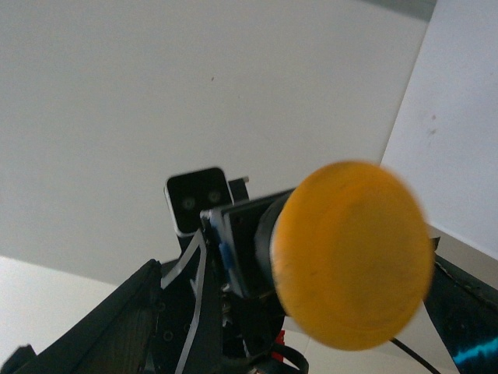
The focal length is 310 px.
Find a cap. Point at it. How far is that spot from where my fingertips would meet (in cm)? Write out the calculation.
Where the fingertips would meet: at (273, 260), depth ≈ 10.0 cm
Cap: at (354, 252), depth ≈ 6.4 cm
Forward = object depth - fingertip depth = 6.4 - 10.0 = -3.6 cm
Right of the fingertips ≈ 1.4 cm
Down from the fingertips ≈ -1.0 cm
Total distance = sqrt(forward^2 + right^2 + down^2) = sqrt((-3.6)^2 + 1.4^2 + (-1.0)^2) = 4.0 cm
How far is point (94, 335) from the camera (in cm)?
6.8
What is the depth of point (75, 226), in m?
0.679
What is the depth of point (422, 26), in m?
0.644
